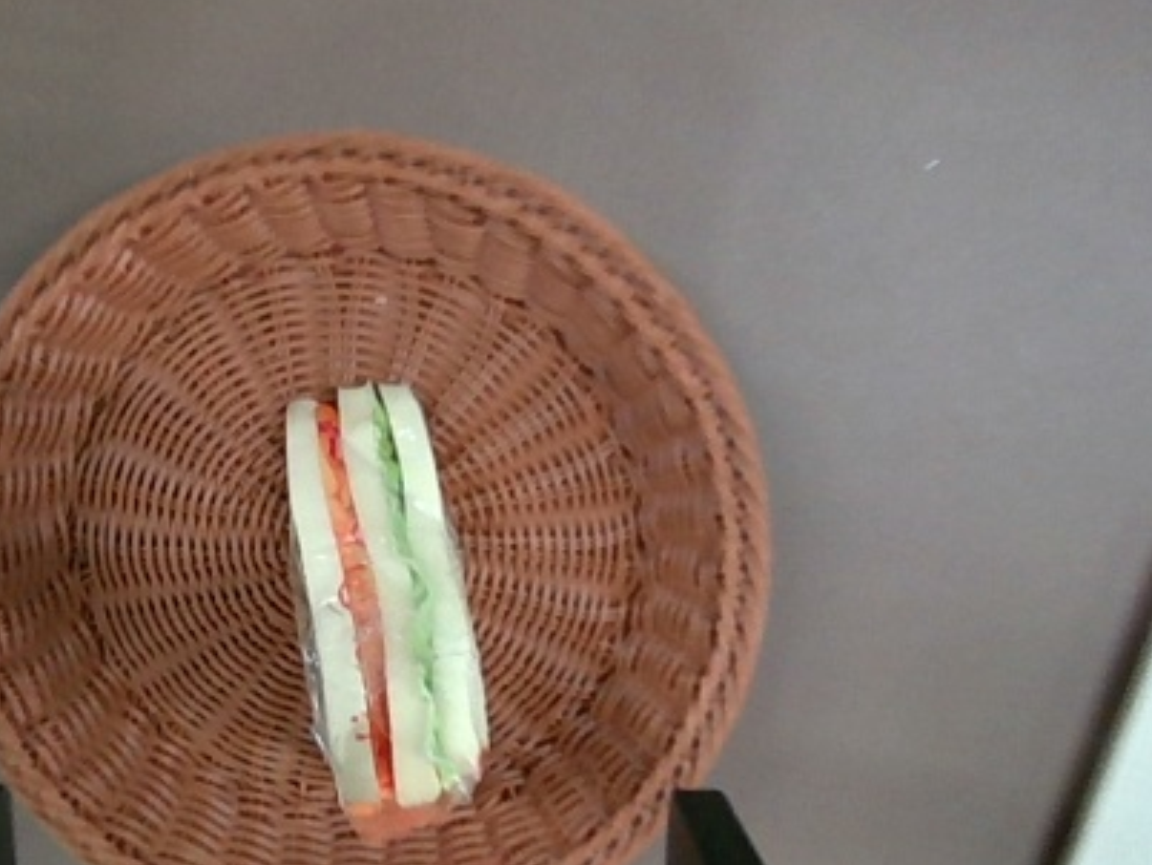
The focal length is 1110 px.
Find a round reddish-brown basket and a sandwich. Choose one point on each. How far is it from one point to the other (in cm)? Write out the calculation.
Round reddish-brown basket: pixel (110, 534), depth ≈ 43.2 cm
Sandwich: pixel (396, 663), depth ≈ 34.0 cm
Difference across the image ≈ 11.9 cm
Depth difference = 43.2 - 34.0 = 9.2 cm
Straight-line distance = √(difference across the image² + depth difference²) = √(11.9² + 9.2²) = 15.0 cm
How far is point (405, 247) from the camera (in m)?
0.40
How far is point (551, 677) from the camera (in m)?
0.43
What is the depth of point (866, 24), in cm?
40.2
